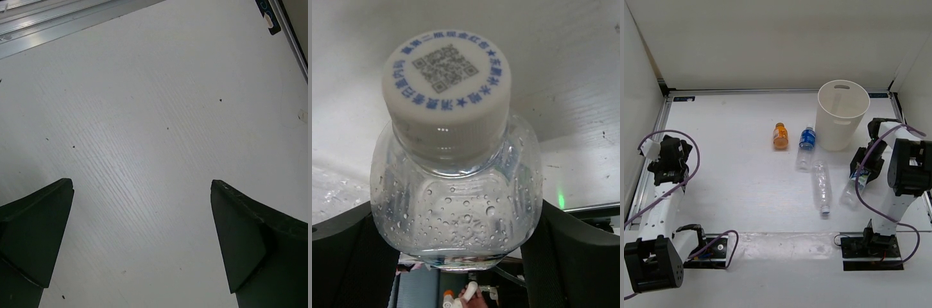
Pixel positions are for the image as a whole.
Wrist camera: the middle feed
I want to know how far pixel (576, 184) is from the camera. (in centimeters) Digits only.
22.9
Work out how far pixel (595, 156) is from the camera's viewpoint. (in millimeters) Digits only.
177
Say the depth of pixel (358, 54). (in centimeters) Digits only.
10.2
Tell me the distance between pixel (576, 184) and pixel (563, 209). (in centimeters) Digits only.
8.9
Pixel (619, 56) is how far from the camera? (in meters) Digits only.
0.099
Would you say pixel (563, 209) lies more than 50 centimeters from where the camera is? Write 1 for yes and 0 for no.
0
